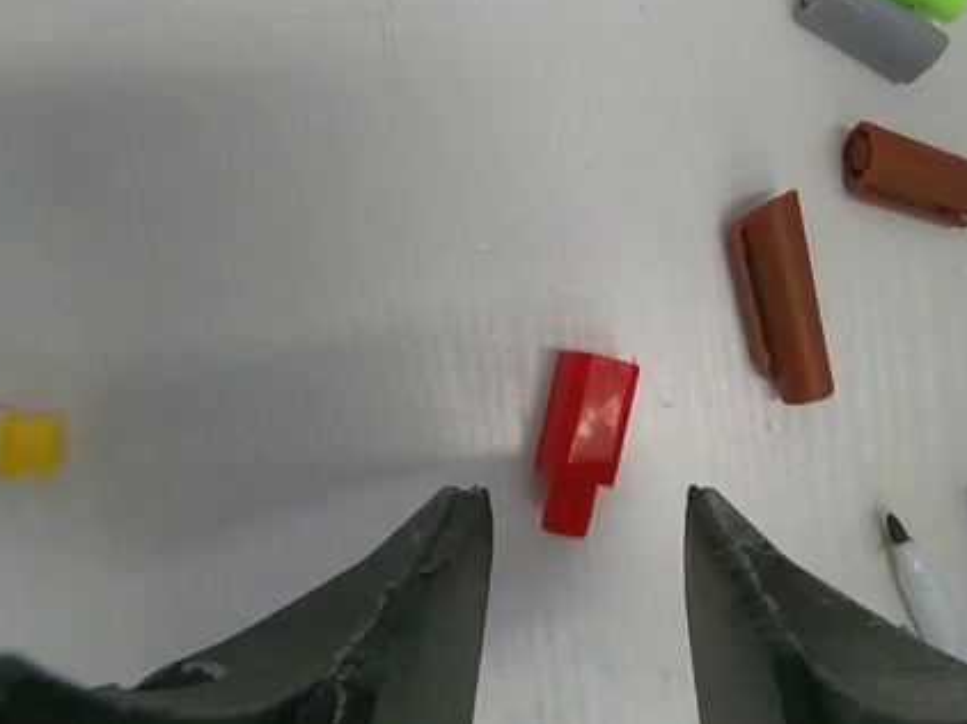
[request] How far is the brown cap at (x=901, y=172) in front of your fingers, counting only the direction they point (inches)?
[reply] 2.9 inches
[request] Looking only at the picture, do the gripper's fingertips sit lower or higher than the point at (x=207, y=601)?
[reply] higher
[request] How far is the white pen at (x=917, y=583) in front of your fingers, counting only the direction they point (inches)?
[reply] 0.5 inches
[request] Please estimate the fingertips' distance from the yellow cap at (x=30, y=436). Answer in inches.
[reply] 3.4 inches
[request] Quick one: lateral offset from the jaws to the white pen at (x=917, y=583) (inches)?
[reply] right: 2.8 inches
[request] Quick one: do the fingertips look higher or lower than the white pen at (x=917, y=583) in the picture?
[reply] higher
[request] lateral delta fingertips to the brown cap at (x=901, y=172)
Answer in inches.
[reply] right: 2.5 inches
